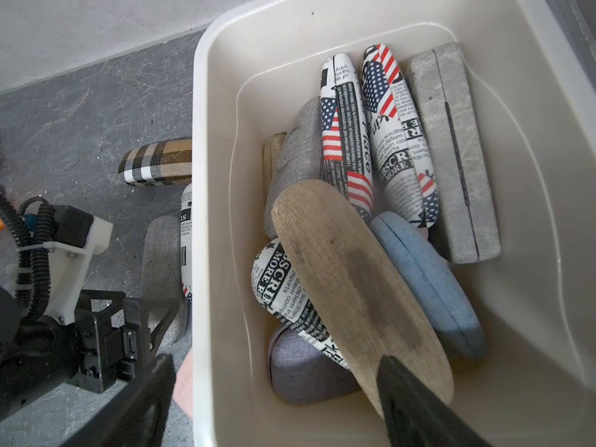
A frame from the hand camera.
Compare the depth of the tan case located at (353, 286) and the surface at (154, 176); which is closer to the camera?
the tan case located at (353, 286)

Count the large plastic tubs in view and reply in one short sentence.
There is one large plastic tub.

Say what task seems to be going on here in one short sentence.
A robot seems to be moving glasses cases into or out of a plastic tub.

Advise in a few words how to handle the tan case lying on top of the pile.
Grip gently across its narrow width.

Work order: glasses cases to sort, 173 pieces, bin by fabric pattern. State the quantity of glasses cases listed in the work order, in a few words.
173 pieces

